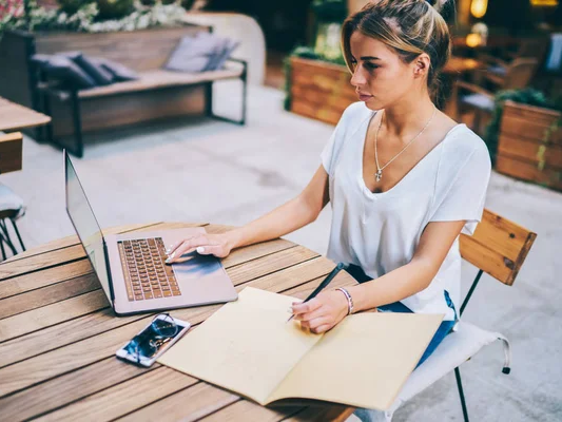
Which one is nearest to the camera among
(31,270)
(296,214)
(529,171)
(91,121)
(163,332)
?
(163,332)

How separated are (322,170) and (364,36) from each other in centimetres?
48

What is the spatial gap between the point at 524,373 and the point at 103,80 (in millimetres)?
3886

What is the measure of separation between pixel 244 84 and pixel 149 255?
4440mm

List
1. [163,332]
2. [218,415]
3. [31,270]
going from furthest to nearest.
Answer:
1. [31,270]
2. [163,332]
3. [218,415]

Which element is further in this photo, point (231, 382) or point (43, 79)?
point (43, 79)

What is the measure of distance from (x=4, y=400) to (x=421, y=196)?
106cm

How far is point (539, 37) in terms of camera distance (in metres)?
8.17

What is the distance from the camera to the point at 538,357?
7.95 ft

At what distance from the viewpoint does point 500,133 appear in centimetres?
455

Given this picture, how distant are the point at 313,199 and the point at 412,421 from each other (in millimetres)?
894

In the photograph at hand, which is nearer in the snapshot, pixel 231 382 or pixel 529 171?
pixel 231 382

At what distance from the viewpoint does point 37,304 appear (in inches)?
49.0

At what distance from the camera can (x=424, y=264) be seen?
1422mm

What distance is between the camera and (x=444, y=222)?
1434mm

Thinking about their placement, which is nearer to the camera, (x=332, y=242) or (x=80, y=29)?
(x=332, y=242)

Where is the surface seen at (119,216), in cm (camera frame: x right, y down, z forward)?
(-101, 4, 354)

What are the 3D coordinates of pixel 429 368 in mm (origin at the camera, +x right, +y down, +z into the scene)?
(393, 417, 1502)

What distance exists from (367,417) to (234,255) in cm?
52

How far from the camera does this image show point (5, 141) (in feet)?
7.33

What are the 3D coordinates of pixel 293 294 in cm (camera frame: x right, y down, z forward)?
(3, 20, 132)

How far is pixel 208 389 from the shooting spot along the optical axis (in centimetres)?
102

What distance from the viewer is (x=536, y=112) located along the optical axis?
4.25m
